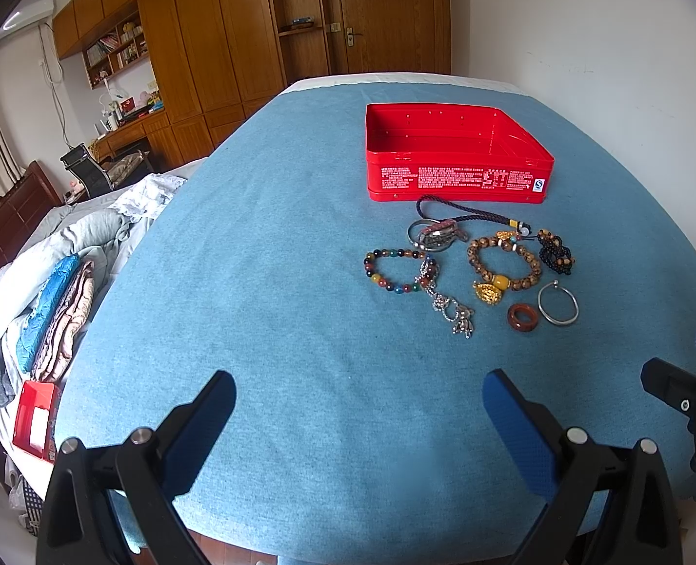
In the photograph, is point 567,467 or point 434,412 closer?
point 567,467

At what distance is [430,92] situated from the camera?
75.3cm

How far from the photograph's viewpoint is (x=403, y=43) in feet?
6.49

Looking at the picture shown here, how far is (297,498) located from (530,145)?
500 mm

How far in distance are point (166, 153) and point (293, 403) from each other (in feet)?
9.47

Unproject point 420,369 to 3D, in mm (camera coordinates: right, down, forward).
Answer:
(53, 64, 209)

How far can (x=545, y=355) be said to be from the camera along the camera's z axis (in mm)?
200

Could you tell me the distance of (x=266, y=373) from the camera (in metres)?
0.22

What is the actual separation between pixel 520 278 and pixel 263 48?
2.29 meters

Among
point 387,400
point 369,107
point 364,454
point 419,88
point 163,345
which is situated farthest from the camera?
point 419,88

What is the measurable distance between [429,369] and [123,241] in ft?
4.52

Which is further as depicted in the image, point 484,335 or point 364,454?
point 484,335

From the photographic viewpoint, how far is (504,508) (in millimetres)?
131

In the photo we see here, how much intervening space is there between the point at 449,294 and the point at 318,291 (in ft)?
0.38

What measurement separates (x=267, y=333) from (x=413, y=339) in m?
0.12

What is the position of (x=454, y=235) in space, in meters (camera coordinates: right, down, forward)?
(0.109, -0.049, 0.292)

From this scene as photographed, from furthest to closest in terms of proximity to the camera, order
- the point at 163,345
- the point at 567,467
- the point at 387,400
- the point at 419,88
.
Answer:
the point at 419,88, the point at 163,345, the point at 387,400, the point at 567,467

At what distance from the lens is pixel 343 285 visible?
0.898 feet

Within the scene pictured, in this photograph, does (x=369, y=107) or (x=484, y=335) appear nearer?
(x=484, y=335)

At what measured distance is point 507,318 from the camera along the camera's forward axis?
22.7cm

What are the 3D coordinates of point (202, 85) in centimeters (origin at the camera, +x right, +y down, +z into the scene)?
(-115.4, -155.2, 177.9)

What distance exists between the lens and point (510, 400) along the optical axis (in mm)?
80

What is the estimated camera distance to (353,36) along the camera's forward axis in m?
1.95
